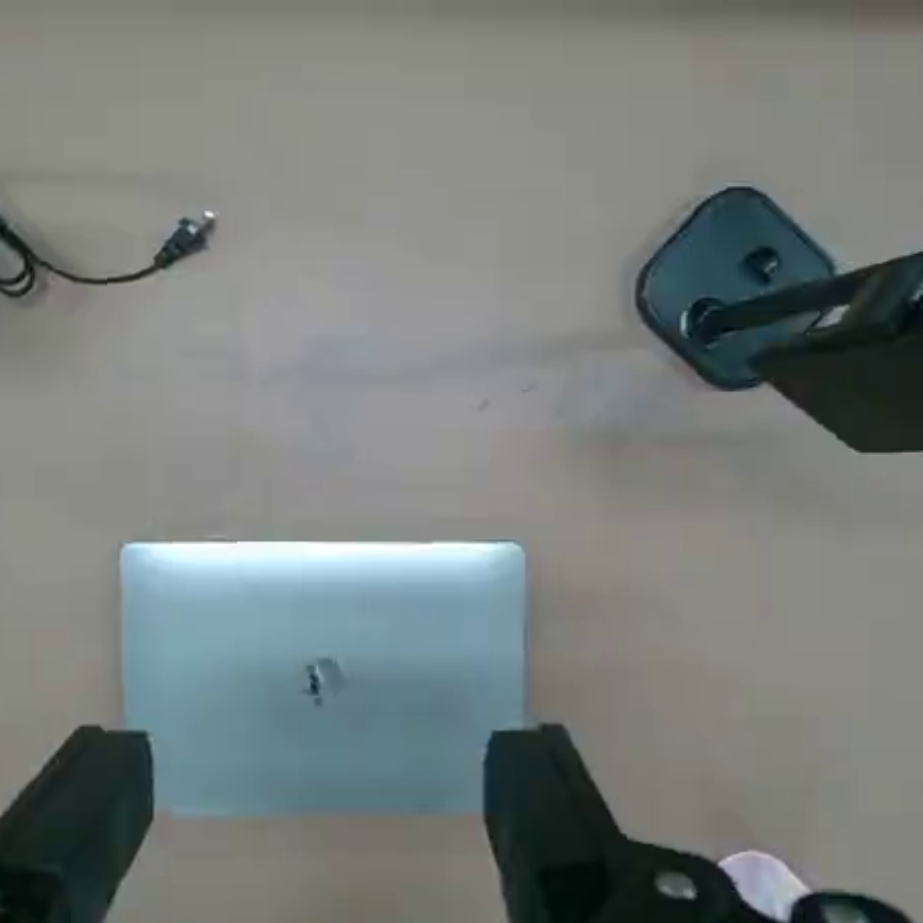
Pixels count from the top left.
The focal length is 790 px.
The span of the silver laptop from edge to edge is twenty-one centimetres.
The camera sees the silver laptop at a depth of sixty centimetres.
The maximum extent of the silver laptop is roughly thirty centimetres.
